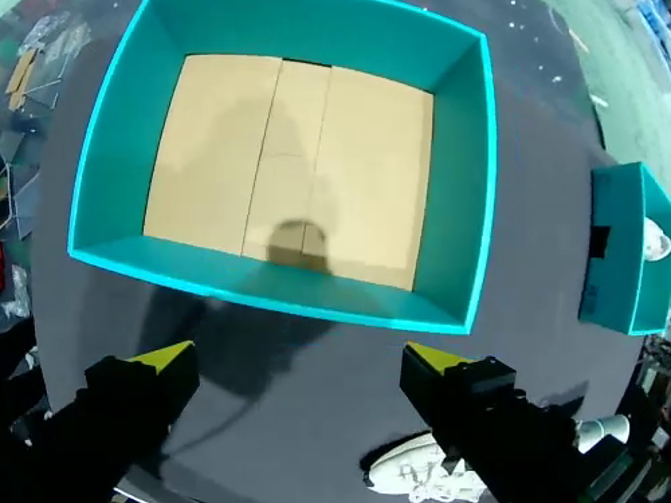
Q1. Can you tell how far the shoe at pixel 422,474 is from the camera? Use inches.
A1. 12.5 in

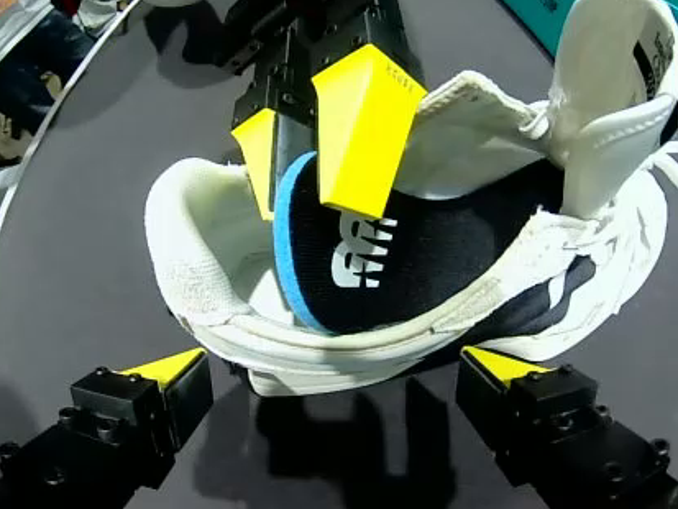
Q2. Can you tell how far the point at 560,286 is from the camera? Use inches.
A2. 4.8 in

